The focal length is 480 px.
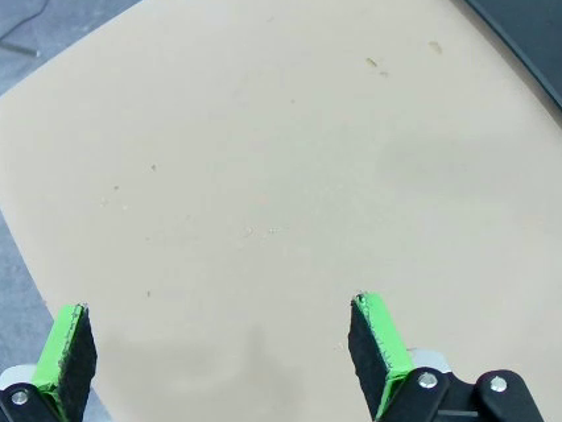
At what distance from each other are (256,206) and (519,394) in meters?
0.27

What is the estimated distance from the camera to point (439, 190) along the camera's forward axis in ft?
1.13

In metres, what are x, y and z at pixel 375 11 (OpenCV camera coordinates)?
(0.083, -0.168, 0.377)

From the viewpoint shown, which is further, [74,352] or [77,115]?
[77,115]

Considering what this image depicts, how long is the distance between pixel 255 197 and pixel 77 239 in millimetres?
144

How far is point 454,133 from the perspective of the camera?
1.158 ft

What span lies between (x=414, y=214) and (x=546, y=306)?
0.13 meters

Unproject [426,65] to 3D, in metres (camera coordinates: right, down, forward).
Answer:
(0.120, -0.116, 0.365)

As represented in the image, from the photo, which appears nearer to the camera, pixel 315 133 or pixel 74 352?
pixel 74 352

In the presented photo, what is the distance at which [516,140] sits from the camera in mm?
350

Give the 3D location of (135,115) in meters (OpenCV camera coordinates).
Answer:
(-0.117, -0.077, 0.369)

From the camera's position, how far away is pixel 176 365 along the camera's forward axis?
33.0 cm

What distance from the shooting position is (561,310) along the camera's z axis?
0.32 m

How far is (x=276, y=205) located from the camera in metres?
0.35

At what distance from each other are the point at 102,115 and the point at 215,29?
0.393 feet

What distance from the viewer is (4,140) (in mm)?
372

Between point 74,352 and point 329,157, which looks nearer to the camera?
point 74,352

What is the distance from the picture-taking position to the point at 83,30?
4.689 feet

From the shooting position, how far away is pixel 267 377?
0.33 metres

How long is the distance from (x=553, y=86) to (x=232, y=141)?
0.902 ft

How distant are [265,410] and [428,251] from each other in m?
0.16
